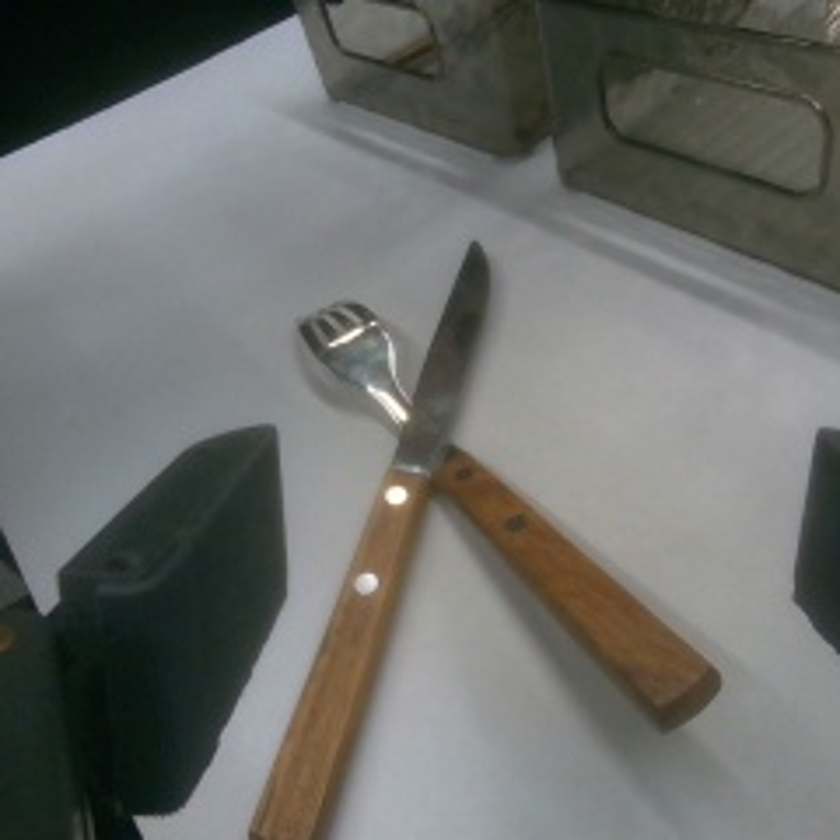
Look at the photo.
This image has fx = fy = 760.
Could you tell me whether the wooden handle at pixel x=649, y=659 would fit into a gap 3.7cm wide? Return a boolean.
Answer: true
